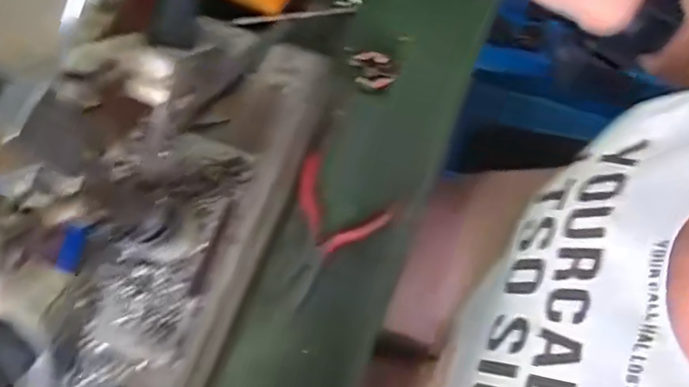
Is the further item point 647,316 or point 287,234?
point 287,234

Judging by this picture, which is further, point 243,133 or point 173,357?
point 243,133

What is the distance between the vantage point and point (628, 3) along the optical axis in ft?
1.368

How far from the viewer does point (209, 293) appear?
386 millimetres

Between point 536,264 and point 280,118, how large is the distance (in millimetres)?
176

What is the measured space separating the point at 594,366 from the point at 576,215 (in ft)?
0.280

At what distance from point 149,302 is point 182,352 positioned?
0.034 metres

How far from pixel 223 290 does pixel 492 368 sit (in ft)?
0.521

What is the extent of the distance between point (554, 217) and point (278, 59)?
0.196 m

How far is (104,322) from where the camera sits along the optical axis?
1.231 ft

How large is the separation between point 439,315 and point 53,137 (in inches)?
17.13

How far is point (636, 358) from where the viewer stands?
0.279 meters

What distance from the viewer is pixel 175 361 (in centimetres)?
36.7

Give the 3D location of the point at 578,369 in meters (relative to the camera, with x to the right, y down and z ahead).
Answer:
(0.110, 0.082, 0.308)

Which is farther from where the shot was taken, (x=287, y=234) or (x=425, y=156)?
(x=425, y=156)

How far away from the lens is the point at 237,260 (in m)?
0.393

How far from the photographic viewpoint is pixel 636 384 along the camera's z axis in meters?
0.273

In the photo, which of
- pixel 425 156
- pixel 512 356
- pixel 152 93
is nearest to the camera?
pixel 152 93

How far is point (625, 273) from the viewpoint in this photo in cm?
30.5

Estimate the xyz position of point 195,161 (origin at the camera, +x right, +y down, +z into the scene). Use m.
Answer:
(-0.089, -0.019, 0.394)

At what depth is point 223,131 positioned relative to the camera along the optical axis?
0.410m

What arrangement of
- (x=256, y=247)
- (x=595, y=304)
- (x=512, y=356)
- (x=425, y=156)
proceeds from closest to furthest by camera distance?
(x=595, y=304)
(x=512, y=356)
(x=256, y=247)
(x=425, y=156)

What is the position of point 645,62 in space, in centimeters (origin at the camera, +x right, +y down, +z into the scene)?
(20.4, -8.9, 44.7)
